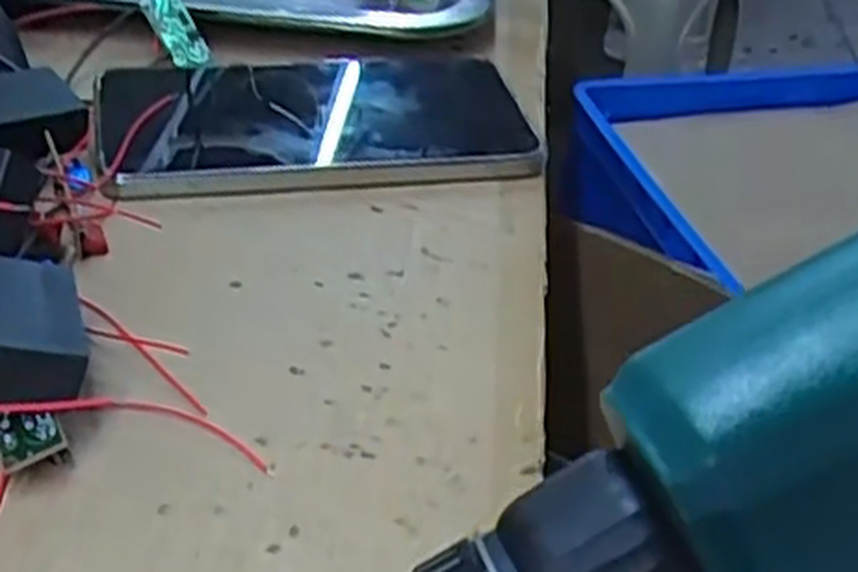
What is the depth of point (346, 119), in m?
0.404
